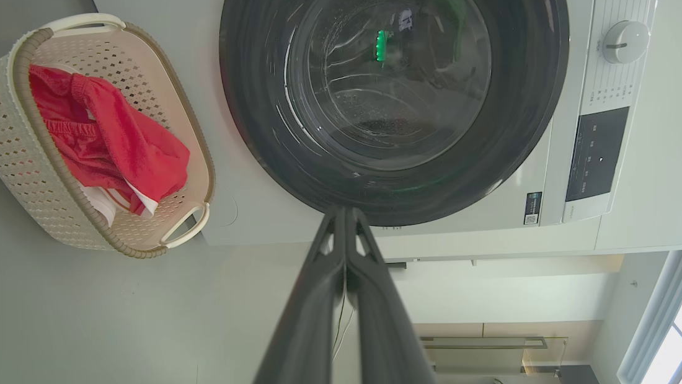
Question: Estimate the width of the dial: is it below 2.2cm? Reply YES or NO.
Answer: NO

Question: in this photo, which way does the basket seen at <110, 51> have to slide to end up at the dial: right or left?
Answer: right

